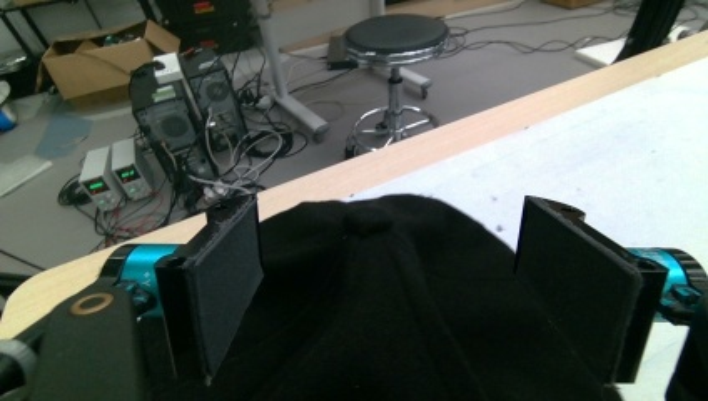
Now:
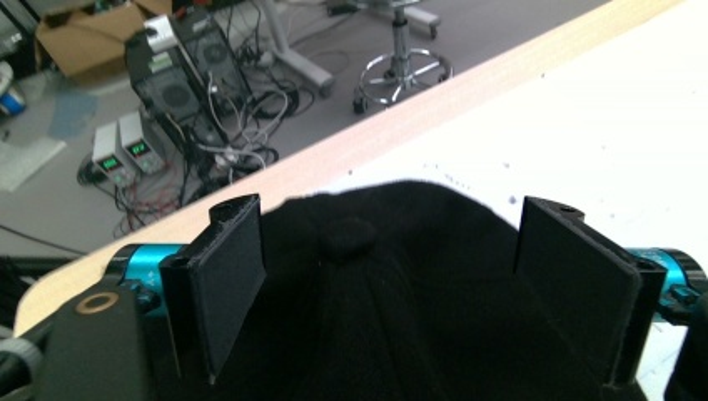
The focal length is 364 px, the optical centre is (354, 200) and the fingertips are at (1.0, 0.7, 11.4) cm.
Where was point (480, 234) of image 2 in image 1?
[476, 242]
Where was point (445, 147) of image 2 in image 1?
[438, 181]
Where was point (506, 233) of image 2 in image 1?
[498, 244]
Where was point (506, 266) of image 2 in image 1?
[504, 268]
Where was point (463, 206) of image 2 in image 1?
[460, 219]
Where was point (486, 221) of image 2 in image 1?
[480, 232]
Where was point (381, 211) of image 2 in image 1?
[391, 209]
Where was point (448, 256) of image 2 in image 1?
[445, 257]
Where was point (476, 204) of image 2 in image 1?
[471, 220]
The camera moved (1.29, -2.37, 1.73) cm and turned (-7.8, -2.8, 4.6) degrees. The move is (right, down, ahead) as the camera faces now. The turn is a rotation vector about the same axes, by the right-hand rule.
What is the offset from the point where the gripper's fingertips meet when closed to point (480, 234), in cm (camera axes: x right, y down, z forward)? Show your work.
In image 1: (476, 242)
Lens distortion: small
Corrected for the turn = (476, 242) rotated by (7.8, 2.8, -4.6) degrees = (497, 182)
Shift in y = 182 − 234 = -52 px
Pixels from centre = 182 − 200 = -18 px
Depth = (focal length × move down − pixels from centre × move ahead) ÷ shift = (364 × (-2.37) − (-18) × 1.73) ÷ (-52) = (-862.68 − (-31.14)) ÷ (-52) = -831.54 ÷ (-52) = 16.0 cm
Right of the camera = (x − centre x) × depth ÷ focal length = (480 − 354) × 16.0 ÷ 364 = 5.5 cm
Down from the camera = (y − centre y) × depth ÷ focal length = (234 − 200) × 16.0 ÷ 364 = 1.5 cm
Offset = (right, down, depth) − fingertips = (5.5, 1.5, 16.0) − (1.0, 0.7, 11.4) = (4.5, 0.8, 4.6) cm
Would the fingertips close on that exact spot? no
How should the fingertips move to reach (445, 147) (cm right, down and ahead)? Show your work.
In image 1: (438, 181)
Lens distortion: small
Corrected for the turn = (438, 181) rotated by (7.8, 2.8, -4.6) degrees = (455, 122)
Shift in y = 122 − 147 = -25 px
Pixels from centre = 122 − 200 = -78 px
Depth = (focal length × move down − pixels from centre × move ahead) ÷ shift = (364 × (-2.37) − (-78) × 1.73) ÷ (-25) = (-862.68 − (-134.94)) ÷ (-25) = -727.74 ÷ (-25) = 29.1 cm
Right of the camera = (x − centre x) × depth ÷ focal length = (445 − 354) × 29.1 ÷ 364 = 7.3 cm
Down from the camera = (y − centre y) × depth ÷ focal length = (147 − 200) × 29.1 ÷ 364 = -4.2 cm
Offset = (right, down, depth) − fingertips = (7.3, -4.2, 29.1) − (1.0, 0.7, 11.4) = (6.3, -4.9, 17.7) cm
Would the fingertips close on that exact spot? no
